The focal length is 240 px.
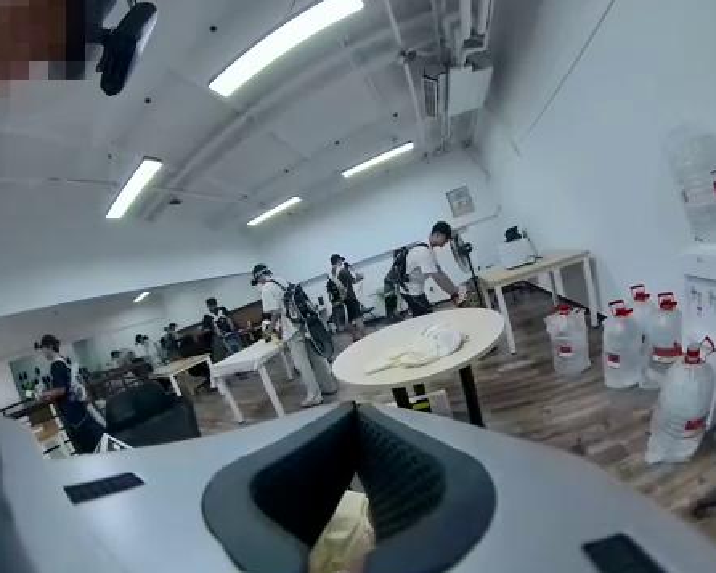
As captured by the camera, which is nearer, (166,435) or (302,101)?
(166,435)

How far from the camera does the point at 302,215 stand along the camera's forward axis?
6614 millimetres

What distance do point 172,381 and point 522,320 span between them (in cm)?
582.8

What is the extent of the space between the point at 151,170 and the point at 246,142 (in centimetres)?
160.0

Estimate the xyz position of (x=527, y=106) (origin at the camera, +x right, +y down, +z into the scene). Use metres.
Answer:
(2.151, -2.244, 2.218)

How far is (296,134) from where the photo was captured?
374.6cm

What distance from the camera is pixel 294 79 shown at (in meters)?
2.522

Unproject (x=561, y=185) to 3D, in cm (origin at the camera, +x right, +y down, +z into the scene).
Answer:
(244.7, -119.8, 225.5)

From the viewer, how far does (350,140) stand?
14.580 ft

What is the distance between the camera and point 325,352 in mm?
2694

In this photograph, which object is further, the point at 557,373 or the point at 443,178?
the point at 443,178

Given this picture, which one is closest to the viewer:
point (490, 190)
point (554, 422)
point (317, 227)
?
point (554, 422)

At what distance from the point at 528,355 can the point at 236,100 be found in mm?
4834

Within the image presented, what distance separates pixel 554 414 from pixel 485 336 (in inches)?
39.67

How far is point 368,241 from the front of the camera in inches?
246.15

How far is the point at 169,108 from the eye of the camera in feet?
7.199

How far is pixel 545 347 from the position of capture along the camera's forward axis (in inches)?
87.30

